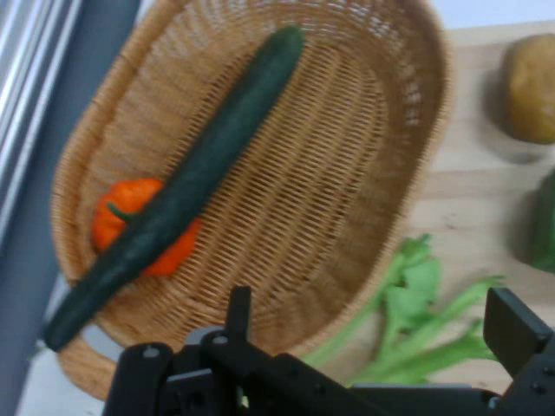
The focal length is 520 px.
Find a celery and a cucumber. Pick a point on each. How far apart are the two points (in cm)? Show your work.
Celery: at (415, 320), depth: about 40.3 cm
Cucumber: at (191, 183), depth: about 39.8 cm
Offset in the image plane: about 20.1 cm
Depth offset = 40.3 - 39.8 = 0.5 cm
Total distance = sqrt(offset in the image plane^2 + depth offset^2) = sqrt(20.1^2 + 0.5^2) = 20.1 cm
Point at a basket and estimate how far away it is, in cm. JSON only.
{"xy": [373, 147], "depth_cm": 45.2}
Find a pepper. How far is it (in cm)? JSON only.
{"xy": [116, 222], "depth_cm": 40.8}
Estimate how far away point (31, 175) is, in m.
0.664
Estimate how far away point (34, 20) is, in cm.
62.8
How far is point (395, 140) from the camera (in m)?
0.442
